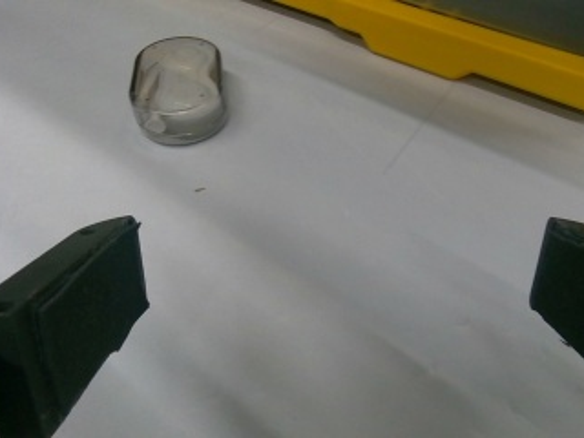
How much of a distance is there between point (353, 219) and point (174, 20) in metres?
0.18

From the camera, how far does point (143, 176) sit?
0.537 feet

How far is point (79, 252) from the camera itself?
0.07m

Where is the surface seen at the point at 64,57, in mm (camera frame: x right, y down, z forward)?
(-125, -89, 221)

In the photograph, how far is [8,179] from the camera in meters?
0.16

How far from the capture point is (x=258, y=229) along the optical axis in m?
0.15

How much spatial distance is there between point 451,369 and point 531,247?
59 millimetres

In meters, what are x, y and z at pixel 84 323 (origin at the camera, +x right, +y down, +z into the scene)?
(-0.035, 0.018, 0.067)

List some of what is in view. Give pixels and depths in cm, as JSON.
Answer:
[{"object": "oval case", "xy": [177, 90], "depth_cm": 17.2}]

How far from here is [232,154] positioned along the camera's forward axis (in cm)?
17.2

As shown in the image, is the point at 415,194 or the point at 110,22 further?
the point at 110,22

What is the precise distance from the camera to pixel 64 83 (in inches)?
8.08

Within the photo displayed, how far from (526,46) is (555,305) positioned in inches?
5.76

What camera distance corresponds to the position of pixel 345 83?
8.06 inches

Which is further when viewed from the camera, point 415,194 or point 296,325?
point 415,194

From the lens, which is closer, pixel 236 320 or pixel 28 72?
pixel 236 320

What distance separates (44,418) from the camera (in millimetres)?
59
